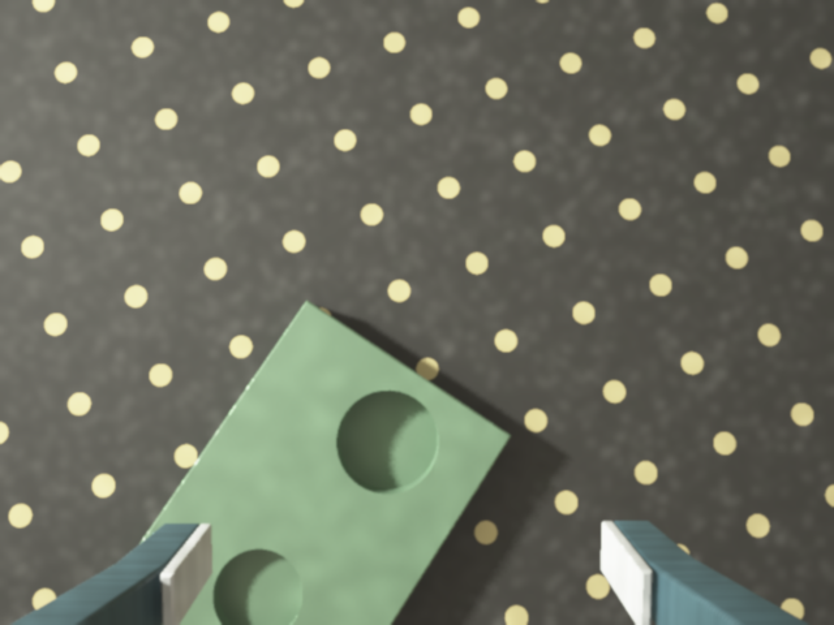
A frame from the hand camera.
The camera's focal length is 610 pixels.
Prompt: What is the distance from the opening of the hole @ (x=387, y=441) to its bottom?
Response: about 0.9 cm

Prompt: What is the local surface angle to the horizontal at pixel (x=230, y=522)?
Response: about 0 deg

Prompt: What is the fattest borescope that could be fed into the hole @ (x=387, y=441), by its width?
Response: about 2.9 cm

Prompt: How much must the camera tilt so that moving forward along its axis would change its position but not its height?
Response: about 84 deg

